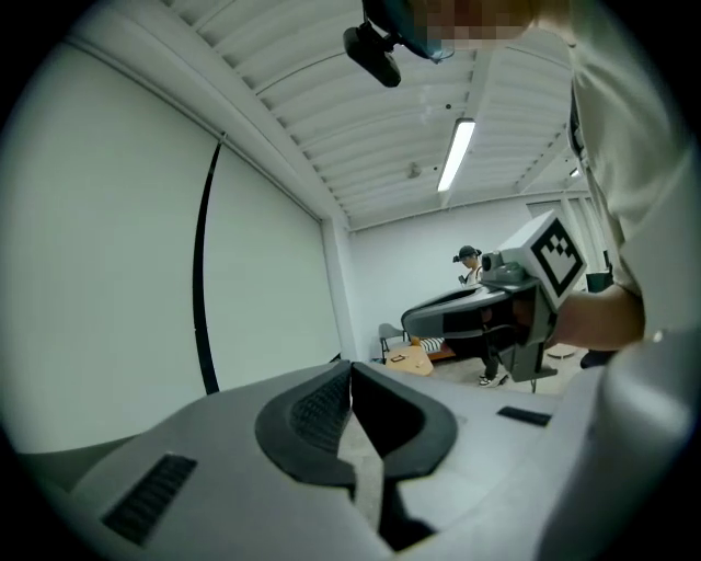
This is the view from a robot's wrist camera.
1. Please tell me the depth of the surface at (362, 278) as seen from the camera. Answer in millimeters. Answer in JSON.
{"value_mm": 3374}
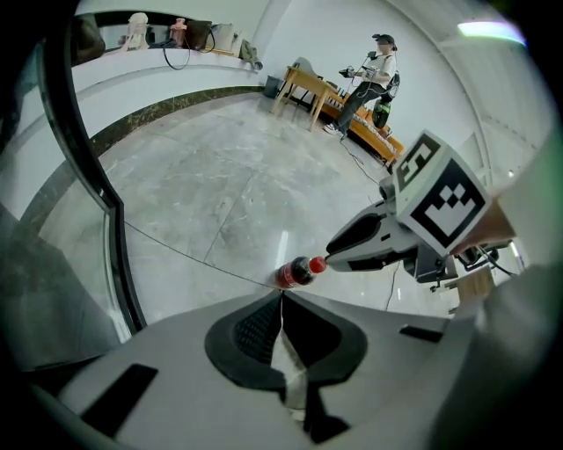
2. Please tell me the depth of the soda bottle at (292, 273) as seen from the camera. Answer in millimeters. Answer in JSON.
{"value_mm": 271}
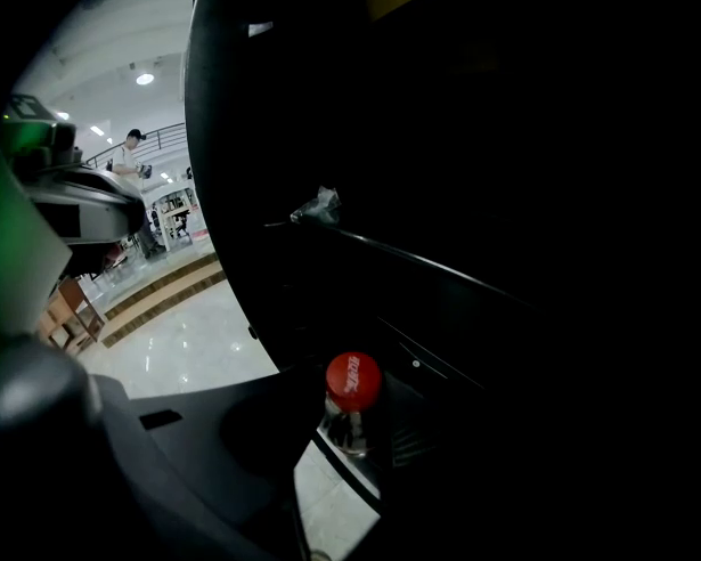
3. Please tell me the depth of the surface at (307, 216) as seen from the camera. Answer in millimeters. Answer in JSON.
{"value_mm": 166}
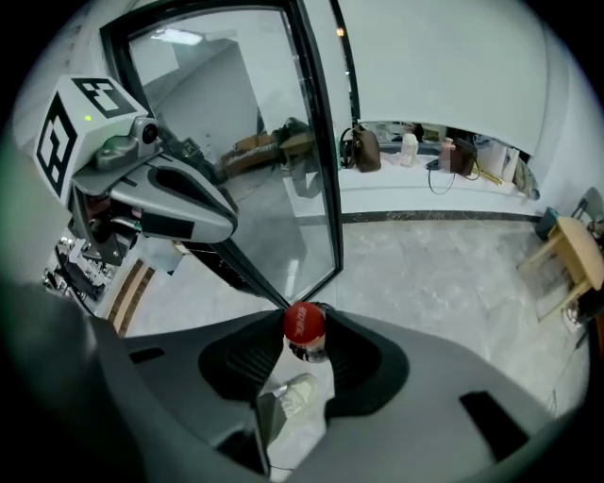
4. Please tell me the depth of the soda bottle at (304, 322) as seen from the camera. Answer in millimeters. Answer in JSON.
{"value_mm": 95}
